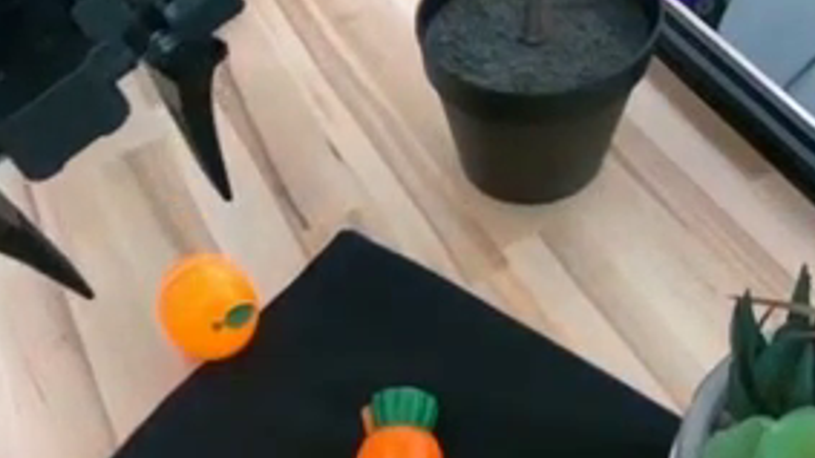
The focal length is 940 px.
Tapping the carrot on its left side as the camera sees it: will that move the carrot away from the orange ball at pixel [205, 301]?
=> Yes.
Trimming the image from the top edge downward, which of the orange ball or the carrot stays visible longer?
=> The carrot.
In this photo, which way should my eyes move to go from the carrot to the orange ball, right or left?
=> Left.
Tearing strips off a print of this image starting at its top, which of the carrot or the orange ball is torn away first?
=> The orange ball.
